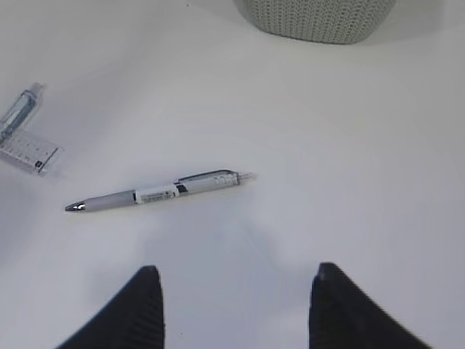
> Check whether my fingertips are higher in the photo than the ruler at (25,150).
no
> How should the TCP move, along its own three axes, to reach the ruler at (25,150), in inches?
left by 6.7 in; down by 2.5 in; forward by 10.5 in
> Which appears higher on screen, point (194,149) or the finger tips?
point (194,149)
